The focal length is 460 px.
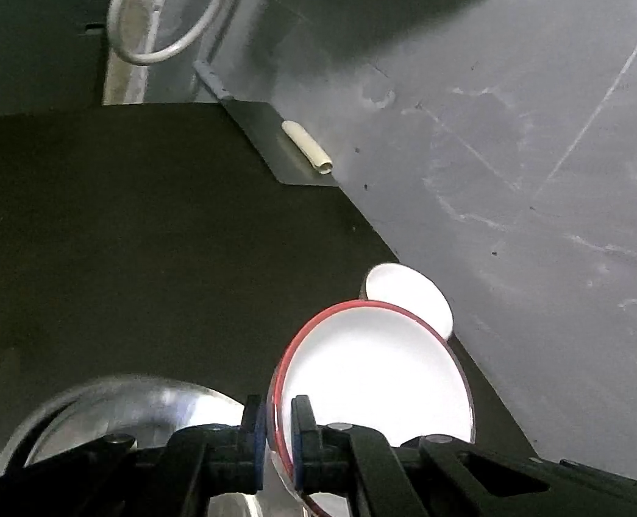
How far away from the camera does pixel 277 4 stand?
0.56 m

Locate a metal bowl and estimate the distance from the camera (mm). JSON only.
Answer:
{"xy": [128, 420], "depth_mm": 229}

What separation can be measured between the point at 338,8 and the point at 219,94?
191mm

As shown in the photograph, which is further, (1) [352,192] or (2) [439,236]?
(1) [352,192]

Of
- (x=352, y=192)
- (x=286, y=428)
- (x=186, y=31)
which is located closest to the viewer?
(x=286, y=428)

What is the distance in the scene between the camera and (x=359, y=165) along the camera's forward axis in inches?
19.76

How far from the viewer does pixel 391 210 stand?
1.563 ft

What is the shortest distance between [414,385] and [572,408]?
0.825ft

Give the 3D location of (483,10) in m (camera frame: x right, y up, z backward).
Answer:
(0.149, 0.222, -0.345)

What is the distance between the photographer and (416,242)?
1.503 feet

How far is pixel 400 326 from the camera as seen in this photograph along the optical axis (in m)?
0.18

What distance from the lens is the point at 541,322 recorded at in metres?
0.36

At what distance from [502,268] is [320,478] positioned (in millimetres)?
331

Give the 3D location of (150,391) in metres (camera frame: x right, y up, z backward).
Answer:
(-0.095, -0.075, -0.238)

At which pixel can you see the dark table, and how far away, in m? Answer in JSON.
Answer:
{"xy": [78, 256], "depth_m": 0.321}

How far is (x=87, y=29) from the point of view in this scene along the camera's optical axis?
88.8 cm

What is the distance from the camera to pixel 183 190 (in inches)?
16.54

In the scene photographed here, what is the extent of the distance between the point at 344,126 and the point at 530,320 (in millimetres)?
293

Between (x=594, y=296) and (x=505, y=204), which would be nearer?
(x=594, y=296)
